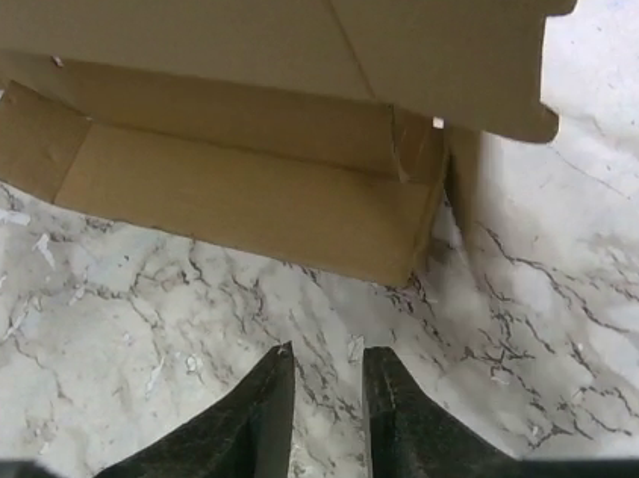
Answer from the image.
Looking at this photo, is point <612, 348> or point <182, 270> farther from where the picture was taken? Format: JSON
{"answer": "point <182, 270>"}

Looking at this photo, is point <94, 327> or point <482, 306> farther from where the picture was taken? Format: JSON
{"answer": "point <94, 327>"}

Looking at this photo, is point <580, 276> or point <232, 236> farther from where the picture was taken? Format: JSON
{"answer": "point <232, 236>"}

What's the distance to point <342, 233> from the camera position (centimeters)? Format: JSON
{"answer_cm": 25.0}

Report the point-to-point distance between point <580, 276> and point <232, 236>. Report lengths in centimeters. Format: JSON
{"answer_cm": 14.4}

